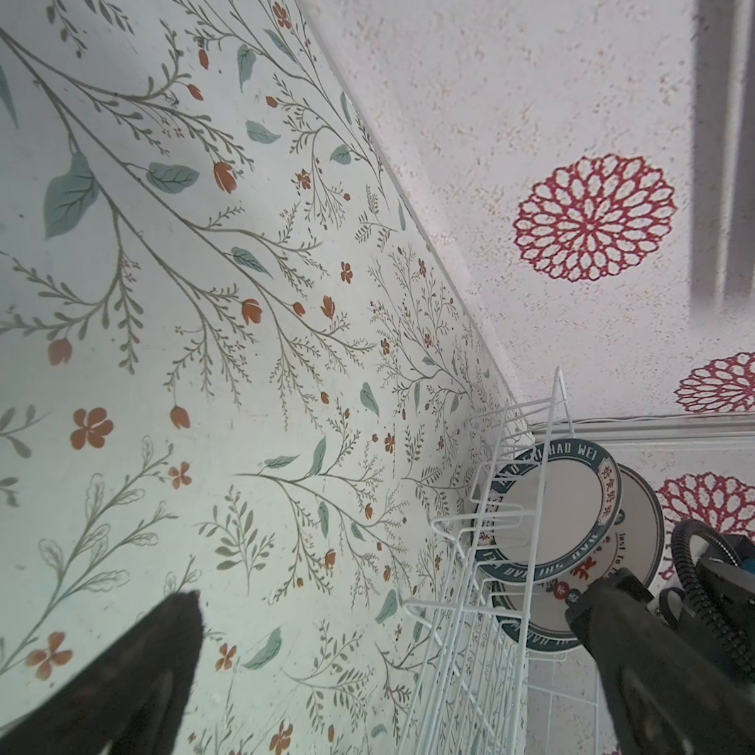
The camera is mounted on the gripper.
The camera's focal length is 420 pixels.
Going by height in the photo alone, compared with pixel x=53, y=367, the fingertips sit lower.
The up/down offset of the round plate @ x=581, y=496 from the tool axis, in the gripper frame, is 0.216m down.
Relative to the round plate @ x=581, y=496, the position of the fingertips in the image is lower.
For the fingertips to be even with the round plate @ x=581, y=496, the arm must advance 0.277m.
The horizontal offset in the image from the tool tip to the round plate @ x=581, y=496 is 0.196m right.
